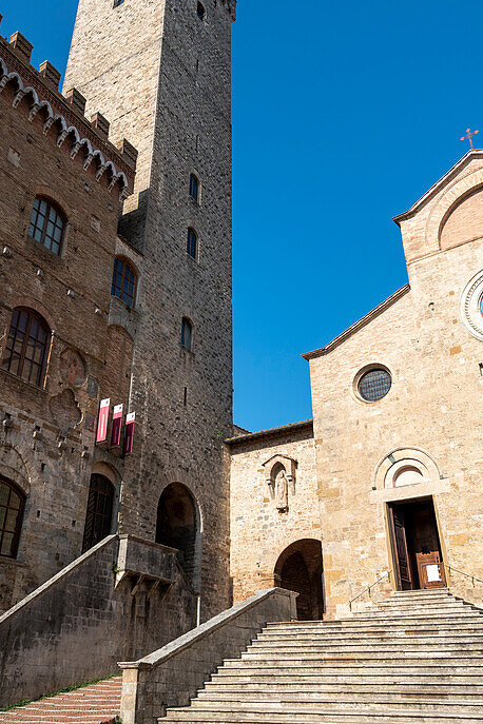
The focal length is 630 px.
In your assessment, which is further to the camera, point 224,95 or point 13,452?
point 224,95

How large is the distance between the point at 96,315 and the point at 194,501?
7.47 m

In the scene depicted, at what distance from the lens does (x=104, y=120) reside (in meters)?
21.5

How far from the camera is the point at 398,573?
18.1 metres

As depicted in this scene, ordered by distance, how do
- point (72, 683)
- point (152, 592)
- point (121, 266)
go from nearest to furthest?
point (72, 683) → point (152, 592) → point (121, 266)

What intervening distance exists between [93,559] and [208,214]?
52.3ft

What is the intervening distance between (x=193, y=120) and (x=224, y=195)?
135 inches

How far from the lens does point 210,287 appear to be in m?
25.5

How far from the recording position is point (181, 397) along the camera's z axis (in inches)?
876

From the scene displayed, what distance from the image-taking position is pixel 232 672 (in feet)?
43.4

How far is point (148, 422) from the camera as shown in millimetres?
20194

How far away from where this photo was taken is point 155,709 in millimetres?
11442

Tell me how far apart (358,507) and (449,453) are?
316cm

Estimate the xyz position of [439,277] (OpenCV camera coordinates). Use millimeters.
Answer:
(6343, -2728, 20561)

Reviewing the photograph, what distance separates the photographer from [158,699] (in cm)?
1158

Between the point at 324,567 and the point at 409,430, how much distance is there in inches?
192

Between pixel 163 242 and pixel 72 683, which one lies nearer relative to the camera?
pixel 72 683

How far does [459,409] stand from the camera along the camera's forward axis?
18.6m

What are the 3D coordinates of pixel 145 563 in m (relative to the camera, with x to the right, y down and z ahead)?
(-2.51, 5.20, 16.40)

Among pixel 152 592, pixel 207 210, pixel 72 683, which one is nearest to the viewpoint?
pixel 72 683

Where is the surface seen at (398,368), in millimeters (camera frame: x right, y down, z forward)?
(4927, 187, 20190)

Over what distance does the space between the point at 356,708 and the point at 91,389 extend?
10.8m

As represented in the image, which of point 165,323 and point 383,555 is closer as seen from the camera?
point 383,555
